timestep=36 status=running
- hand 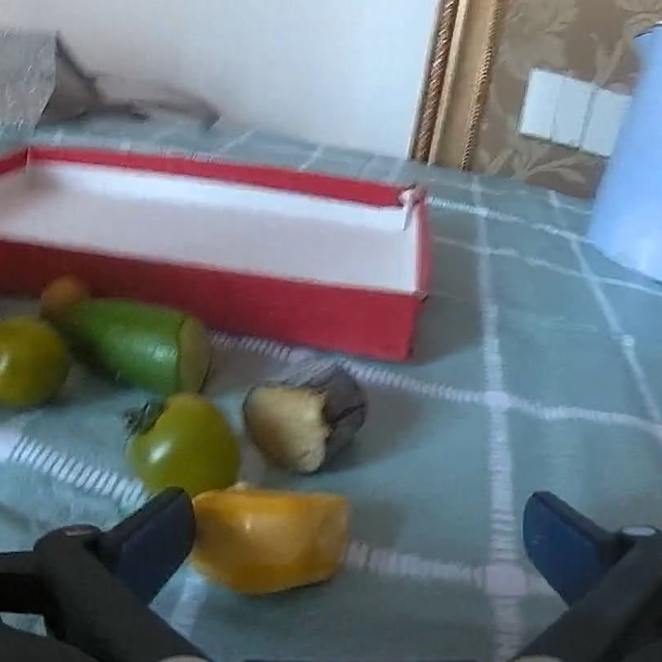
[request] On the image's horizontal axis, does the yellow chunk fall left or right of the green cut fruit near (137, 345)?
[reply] Right.
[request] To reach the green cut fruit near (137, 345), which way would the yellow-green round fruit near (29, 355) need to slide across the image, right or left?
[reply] Right.
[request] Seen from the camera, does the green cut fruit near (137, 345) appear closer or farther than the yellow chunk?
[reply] Farther.
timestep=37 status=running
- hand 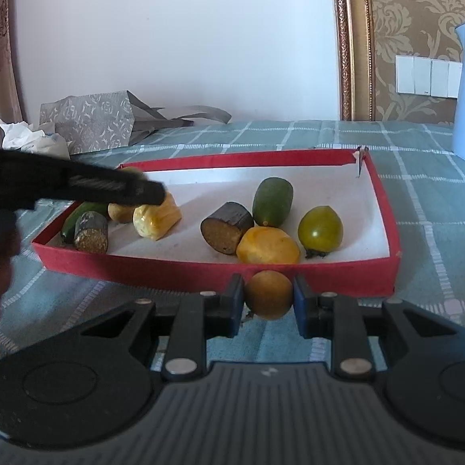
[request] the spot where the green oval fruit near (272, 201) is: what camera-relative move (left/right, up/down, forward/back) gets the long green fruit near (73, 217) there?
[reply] Right 205 millimeters, then up 16 millimeters, then back 16 millimeters.
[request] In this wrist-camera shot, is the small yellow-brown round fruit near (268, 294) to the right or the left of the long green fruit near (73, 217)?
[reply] Right.
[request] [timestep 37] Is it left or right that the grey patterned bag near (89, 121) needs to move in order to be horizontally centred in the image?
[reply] Right.
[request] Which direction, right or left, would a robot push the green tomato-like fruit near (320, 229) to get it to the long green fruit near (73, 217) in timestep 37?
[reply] Left.
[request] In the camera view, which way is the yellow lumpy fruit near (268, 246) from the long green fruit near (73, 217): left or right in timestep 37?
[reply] Right.
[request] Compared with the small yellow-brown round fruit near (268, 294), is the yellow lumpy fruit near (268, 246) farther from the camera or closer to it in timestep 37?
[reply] Farther.
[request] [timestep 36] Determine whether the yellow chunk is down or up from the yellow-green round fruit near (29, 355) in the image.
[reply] Down.
